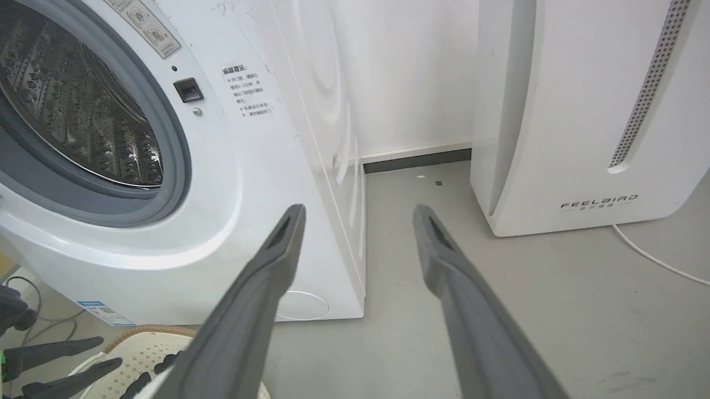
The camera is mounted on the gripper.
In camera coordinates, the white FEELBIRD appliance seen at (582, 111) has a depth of 39.7 centimetres.
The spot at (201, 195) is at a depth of 36.2 centimetres.
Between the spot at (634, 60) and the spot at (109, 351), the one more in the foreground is the spot at (634, 60).
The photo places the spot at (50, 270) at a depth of 47.4 centimetres.
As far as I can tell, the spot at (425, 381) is 44.8 centimetres from the camera.
